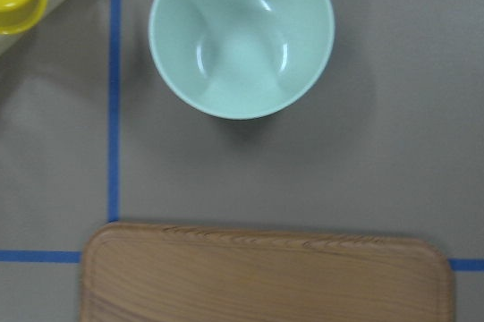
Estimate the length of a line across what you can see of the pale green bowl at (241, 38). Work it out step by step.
Real size ≈ 13.4 cm
Edges: (149, 43), (332, 43)
Apparent size = 332 - 149 = 183 px
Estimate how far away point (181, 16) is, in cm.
33.3
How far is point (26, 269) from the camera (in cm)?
36.6
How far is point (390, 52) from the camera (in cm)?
35.0
